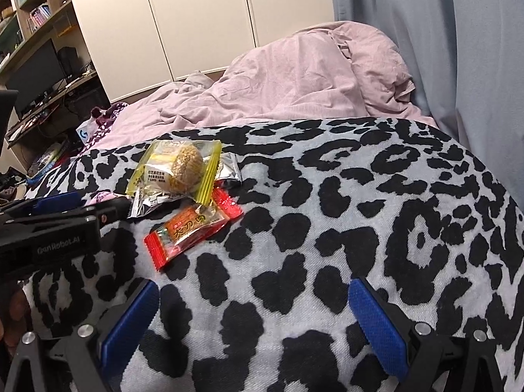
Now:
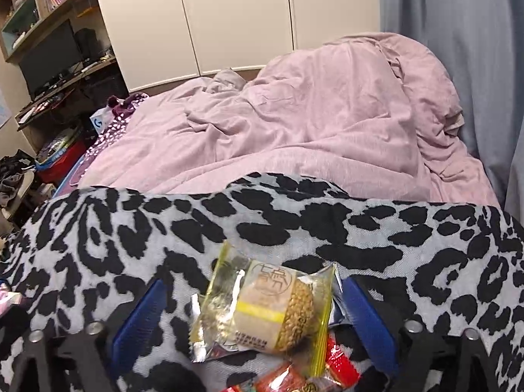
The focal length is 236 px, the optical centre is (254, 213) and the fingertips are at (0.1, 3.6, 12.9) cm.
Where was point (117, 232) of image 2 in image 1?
[96, 168]
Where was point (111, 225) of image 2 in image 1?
[92, 165]
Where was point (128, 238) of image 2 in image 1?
[102, 169]
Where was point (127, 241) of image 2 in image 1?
[102, 171]
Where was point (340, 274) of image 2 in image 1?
[235, 159]
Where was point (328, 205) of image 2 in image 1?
[237, 127]
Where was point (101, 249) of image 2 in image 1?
[84, 182]
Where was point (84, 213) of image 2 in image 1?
[73, 167]
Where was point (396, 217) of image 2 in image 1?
[291, 126]
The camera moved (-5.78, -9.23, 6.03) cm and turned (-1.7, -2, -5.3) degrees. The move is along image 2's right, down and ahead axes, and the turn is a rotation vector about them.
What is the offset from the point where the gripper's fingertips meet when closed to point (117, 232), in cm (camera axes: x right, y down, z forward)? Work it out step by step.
Same point in image 1: (96, 168)
Lens distortion: too large to triangulate
Depth by eye ≈ 17.3 cm
Right of the camera ≈ -11.4 cm
Down from the camera ≈ 1.6 cm
From the fingertips = (right, down, depth) - fingertips = (-11.4, 1.6, 17.3) - (0.1, 3.6, 12.9) = (-11.5, -2.0, 4.4) cm
Between the fingers? no
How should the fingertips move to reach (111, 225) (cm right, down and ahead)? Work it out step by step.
Same point in image 1: (92, 165)
Lens distortion: too large to triangulate
Depth by eye ≈ 17.7 cm
Right of the camera ≈ -12.3 cm
Down from the camera ≈ 1.0 cm
From the fingertips = (right, down, depth) - fingertips = (-12.3, 1.0, 17.7) - (0.1, 3.6, 12.9) = (-12.4, -2.6, 4.8) cm
Between the fingers? no
